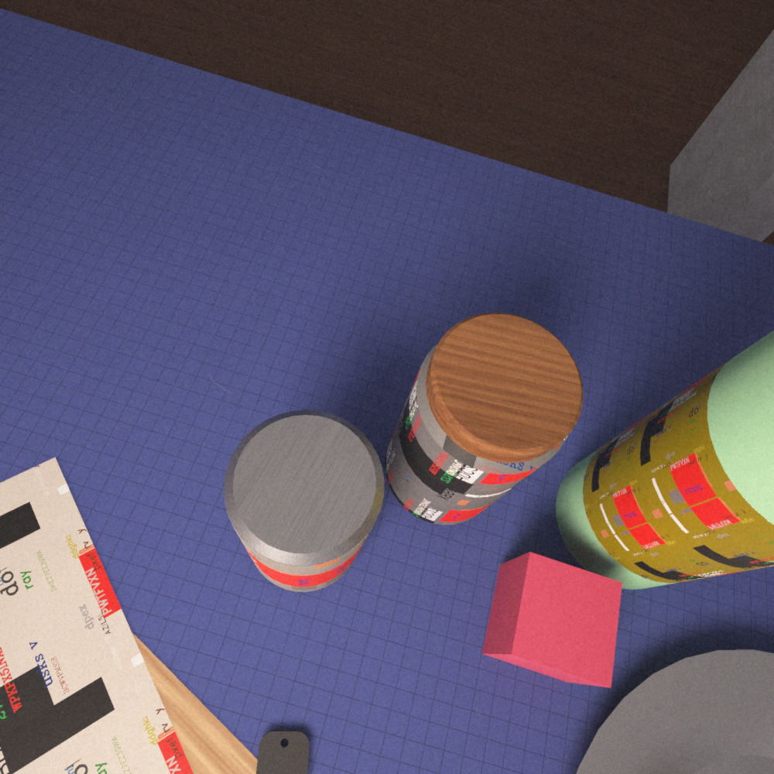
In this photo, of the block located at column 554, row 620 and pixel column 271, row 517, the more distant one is the block located at column 554, row 620.
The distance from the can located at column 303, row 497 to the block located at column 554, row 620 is 0.153 m.
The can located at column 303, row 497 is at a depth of 0.230 m.
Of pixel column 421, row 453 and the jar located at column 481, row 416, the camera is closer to the jar located at column 481, row 416.
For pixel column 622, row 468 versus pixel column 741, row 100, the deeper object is pixel column 741, row 100.
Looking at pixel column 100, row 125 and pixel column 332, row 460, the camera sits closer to pixel column 332, row 460.
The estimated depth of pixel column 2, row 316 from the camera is 0.376 m.
